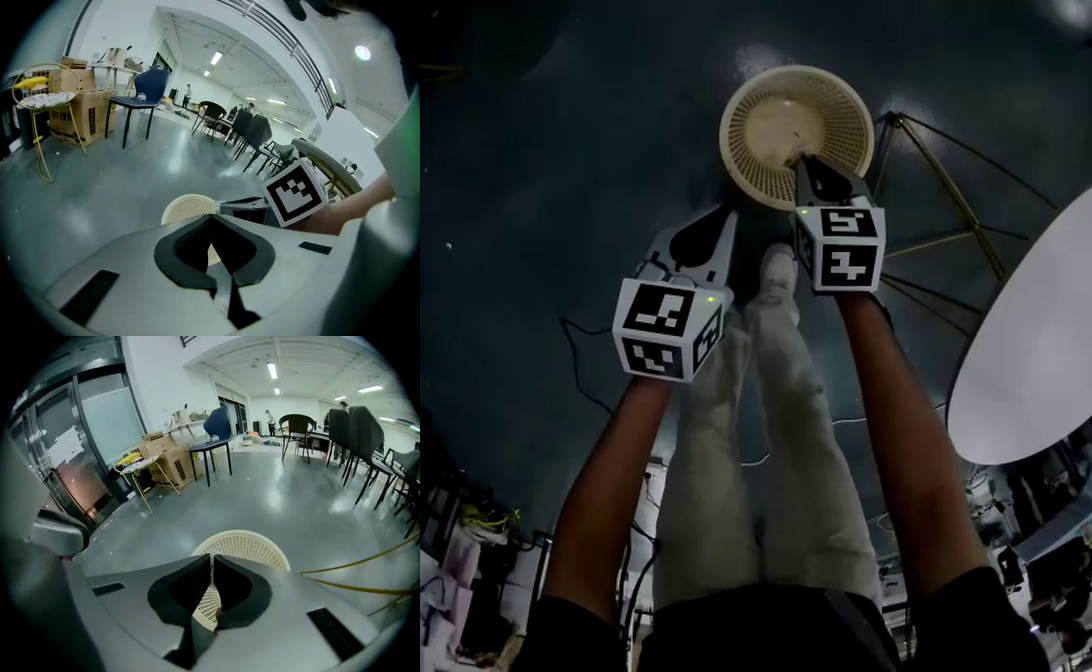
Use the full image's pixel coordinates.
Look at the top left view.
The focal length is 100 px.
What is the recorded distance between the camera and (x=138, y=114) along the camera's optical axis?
1.721 meters

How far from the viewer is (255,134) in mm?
1369

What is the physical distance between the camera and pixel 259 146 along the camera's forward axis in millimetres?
1311

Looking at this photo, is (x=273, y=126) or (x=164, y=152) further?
(x=273, y=126)

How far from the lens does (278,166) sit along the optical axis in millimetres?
2738

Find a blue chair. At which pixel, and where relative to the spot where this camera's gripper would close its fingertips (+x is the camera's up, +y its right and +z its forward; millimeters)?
(147,88), offset (934, -725, 760)

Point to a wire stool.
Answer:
[43,99]

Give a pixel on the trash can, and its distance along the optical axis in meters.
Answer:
(187, 209), 0.431 meters

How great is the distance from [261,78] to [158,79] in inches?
162.91

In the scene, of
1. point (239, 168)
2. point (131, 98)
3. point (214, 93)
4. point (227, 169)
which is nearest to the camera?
point (131, 98)

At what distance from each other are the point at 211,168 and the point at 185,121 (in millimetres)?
2944

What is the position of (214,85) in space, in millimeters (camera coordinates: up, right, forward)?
(4526, 256, 4728)

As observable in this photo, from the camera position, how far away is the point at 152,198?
0.608 meters

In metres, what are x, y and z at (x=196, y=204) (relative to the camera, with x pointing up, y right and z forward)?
(-0.186, -0.066, 0.454)

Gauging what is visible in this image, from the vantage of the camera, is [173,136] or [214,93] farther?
[214,93]

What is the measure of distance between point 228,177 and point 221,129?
6.238ft

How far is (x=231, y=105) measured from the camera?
5293 millimetres

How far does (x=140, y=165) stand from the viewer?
76.9 cm

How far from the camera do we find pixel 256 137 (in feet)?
4.464

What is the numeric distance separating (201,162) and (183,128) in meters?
1.222
